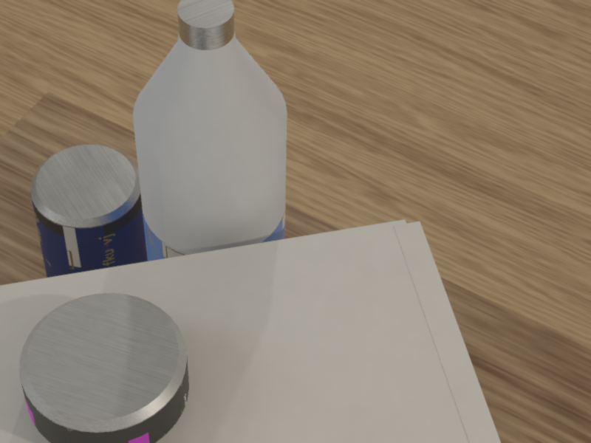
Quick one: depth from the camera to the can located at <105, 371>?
Roughly 70 cm
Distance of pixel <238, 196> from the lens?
Roughly 79 cm
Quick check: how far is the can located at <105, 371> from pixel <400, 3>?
Roughly 150 cm
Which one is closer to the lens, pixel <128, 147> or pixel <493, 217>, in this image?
Pixel <128, 147>
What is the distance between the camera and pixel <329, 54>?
Roughly 205 cm
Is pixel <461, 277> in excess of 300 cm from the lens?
No
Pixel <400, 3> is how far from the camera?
Roughly 212 cm
